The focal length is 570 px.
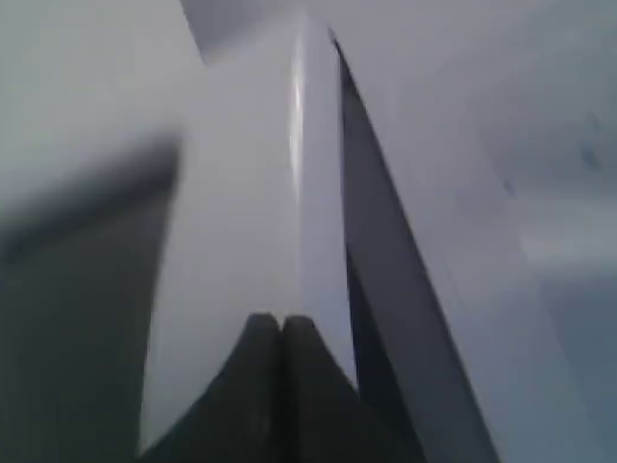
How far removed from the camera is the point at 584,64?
0.520m

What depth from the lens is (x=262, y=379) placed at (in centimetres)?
9.1

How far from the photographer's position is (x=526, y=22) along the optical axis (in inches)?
21.01

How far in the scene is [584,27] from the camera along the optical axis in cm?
51.6

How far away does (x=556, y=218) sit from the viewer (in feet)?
1.792

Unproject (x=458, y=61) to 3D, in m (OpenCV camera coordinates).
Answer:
(0.143, -0.163, 0.554)

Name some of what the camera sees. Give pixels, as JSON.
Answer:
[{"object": "blurred white door", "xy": [250, 164]}]

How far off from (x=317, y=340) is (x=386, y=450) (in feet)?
0.110

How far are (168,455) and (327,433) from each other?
0.021 meters

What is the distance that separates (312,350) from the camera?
10.1cm

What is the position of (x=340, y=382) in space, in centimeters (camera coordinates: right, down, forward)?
(0.5, 2.4, 9.1)

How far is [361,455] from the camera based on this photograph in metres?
0.073

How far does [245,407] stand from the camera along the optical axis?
0.082 metres

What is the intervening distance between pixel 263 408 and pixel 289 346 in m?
0.021
